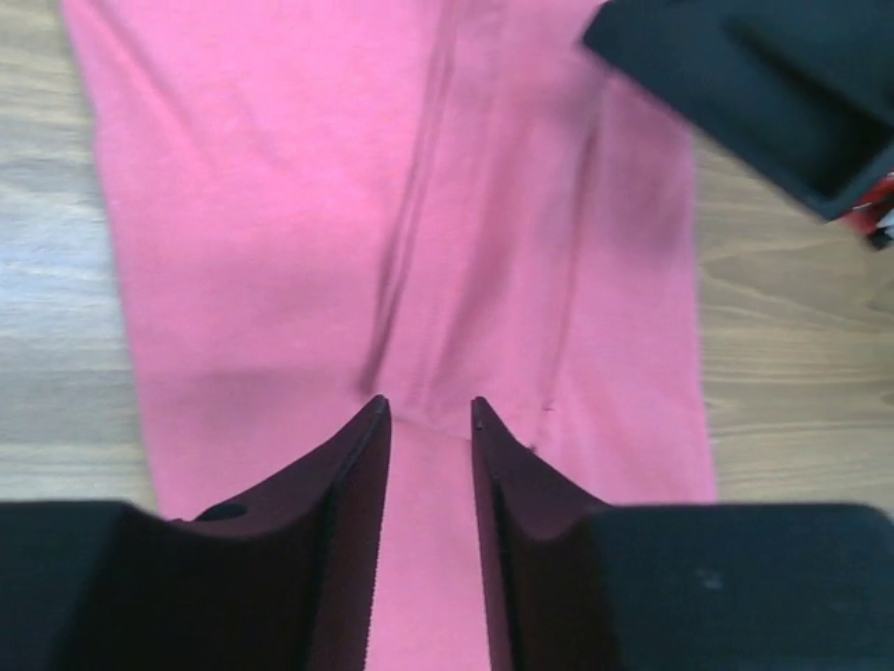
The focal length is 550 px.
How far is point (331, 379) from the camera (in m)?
0.208
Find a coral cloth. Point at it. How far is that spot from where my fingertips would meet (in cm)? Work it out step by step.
Where the fingertips would meet: pixel (427, 411), depth ~ 14.9 cm
Coral cloth: pixel (411, 201), depth ~ 21.8 cm
Ahead = object depth - fingertip depth = 21.8 - 14.9 = 6.9 cm
Right of the fingertips ~ -0.9 cm
Down from the fingertips ~ -7.4 cm
Distance = sqrt(ahead**2 + right**2 + down**2) = sqrt(6.9**2 + (-0.9)**2 + (-7.4)**2) = 10.2 cm
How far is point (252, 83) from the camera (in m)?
0.192
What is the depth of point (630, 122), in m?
0.249
